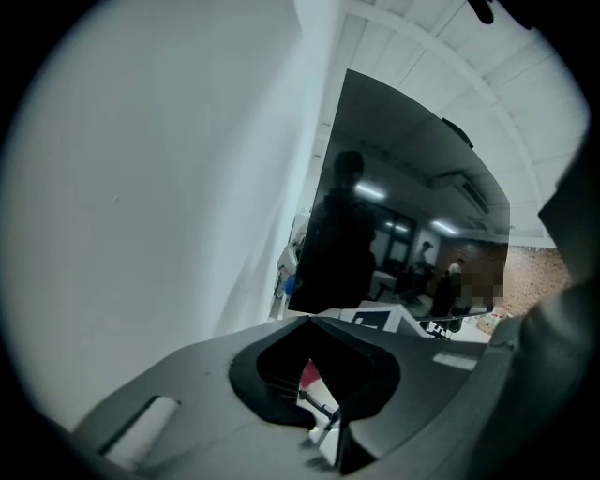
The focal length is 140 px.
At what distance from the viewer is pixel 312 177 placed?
3189 mm

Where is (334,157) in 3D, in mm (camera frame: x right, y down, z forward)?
(71, -191, 285)

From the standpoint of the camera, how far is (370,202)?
0.992 feet

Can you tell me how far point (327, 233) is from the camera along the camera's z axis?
0.991 ft

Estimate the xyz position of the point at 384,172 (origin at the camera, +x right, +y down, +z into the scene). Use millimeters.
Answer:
(201, -170, 297)

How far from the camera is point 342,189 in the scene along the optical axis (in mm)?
294

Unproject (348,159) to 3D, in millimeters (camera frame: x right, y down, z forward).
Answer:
(104, -188, 288)

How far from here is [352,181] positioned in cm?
29.4

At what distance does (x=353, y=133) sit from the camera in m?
0.282

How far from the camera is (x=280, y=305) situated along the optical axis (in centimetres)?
179.2

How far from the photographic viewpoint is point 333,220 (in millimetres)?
300

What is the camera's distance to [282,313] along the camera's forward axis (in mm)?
1674
